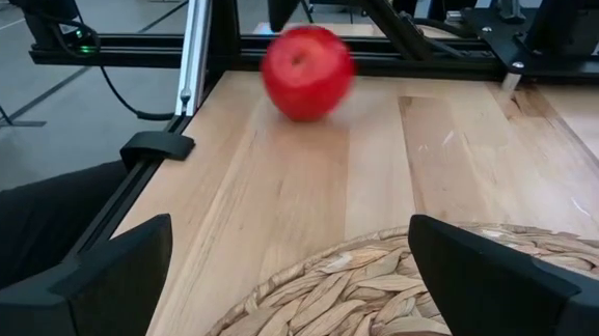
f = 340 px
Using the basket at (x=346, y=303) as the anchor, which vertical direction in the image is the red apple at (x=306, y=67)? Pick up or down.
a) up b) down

a)

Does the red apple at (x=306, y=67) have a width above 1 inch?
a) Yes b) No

a)

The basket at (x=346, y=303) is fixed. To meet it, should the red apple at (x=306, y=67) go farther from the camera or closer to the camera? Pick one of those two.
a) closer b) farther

a)

